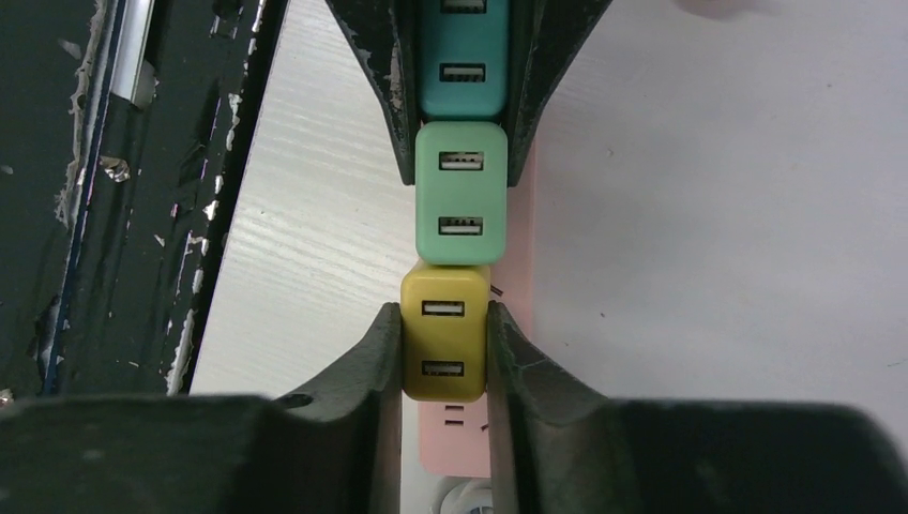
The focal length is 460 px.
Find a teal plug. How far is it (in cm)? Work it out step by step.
Pixel: (462, 147)
Endpoints: (461, 122), (461, 265)
Apparent size = 265 - 122 = 143 px
Physical size ≈ 3.9 cm
Depth = focal length × physical size / apparent size = 460 × 3.9 / 143 = 12.5 cm
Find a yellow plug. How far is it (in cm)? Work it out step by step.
Pixel: (442, 289)
Endpoints: (440, 401), (446, 267)
Apparent size = √((446 - 440)² + (401 - 267)²) = 134 px
Physical size ≈ 3.9 cm
Depth = focal length × physical size / apparent size = 460 × 3.9 / 134 = 13.4 cm
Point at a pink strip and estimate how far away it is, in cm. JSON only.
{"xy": [452, 441], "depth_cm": 18.4}
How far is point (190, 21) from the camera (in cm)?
20.0
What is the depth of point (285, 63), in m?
0.201
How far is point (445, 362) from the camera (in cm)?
13.5
